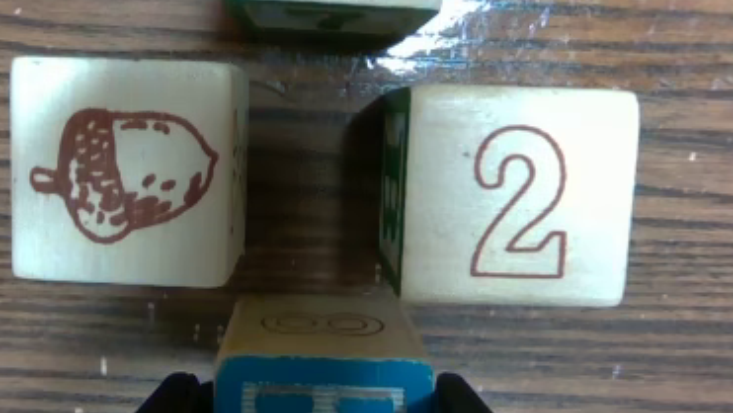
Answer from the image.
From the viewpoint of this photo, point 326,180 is 4.5 inches away.
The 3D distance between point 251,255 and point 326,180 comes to 0.8 inches.
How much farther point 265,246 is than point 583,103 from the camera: 1.1 inches.
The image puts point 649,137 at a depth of 4.7 inches.
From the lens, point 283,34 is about 4.3 inches away.
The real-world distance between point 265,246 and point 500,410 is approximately 2.1 inches.
